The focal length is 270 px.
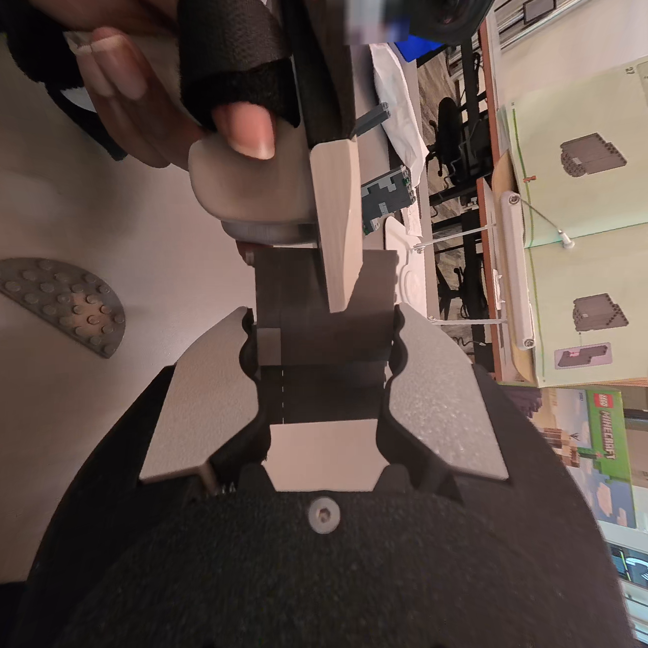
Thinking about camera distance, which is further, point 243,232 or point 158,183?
point 158,183

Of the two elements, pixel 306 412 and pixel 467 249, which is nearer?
pixel 306 412

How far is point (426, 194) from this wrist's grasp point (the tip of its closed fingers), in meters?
0.60

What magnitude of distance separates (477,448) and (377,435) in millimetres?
26

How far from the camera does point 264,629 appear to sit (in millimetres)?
38

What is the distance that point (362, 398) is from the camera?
4.90 inches

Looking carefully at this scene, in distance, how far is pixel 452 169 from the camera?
6.136ft

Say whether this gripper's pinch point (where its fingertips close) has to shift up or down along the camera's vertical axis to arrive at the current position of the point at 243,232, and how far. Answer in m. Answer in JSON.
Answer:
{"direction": "up", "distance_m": 0.032}

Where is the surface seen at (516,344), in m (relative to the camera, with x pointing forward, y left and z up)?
(0.387, -0.274, -0.030)

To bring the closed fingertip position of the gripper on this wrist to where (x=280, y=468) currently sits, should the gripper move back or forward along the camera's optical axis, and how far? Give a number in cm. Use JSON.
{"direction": "forward", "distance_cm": 10.2}

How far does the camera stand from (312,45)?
0.08 meters

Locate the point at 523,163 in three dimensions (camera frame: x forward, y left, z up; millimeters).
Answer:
(341, -250, 201)

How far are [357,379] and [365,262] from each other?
0.168ft

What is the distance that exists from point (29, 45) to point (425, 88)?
409.1 cm

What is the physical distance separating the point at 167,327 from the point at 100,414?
6.1 cm

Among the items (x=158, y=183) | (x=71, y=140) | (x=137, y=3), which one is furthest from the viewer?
(x=158, y=183)

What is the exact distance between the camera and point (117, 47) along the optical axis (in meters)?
0.08

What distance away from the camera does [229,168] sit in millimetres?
90

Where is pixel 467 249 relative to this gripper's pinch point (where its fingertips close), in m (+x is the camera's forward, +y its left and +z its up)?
(1.554, -0.899, 0.459)

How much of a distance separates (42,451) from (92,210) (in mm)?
131

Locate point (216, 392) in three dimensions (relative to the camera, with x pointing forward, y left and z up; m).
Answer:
(0.079, 0.031, -0.020)

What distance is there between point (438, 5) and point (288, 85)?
0.339ft

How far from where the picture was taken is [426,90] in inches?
121.30

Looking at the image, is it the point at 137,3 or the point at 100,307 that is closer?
the point at 137,3

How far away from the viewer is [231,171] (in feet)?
0.30

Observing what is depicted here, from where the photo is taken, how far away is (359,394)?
124mm

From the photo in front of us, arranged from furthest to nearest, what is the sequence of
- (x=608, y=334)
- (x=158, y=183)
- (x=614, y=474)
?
(x=614, y=474) → (x=608, y=334) → (x=158, y=183)
